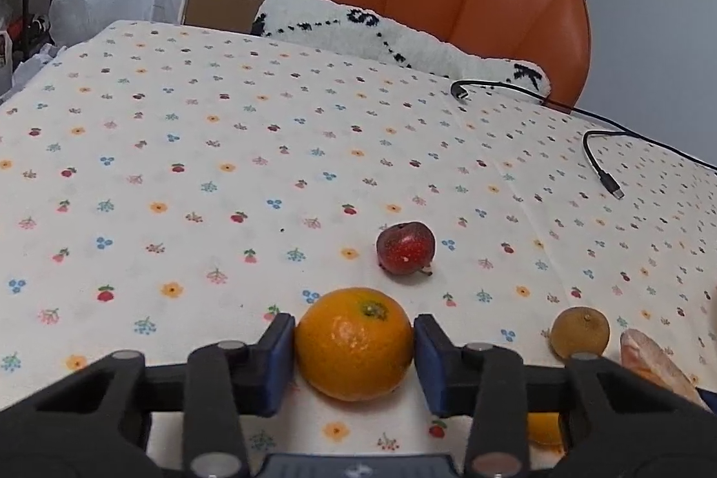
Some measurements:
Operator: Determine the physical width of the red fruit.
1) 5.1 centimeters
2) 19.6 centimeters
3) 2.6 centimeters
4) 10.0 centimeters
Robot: 3) 2.6 centimeters
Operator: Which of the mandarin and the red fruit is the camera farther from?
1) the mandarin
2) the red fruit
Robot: 2) the red fruit
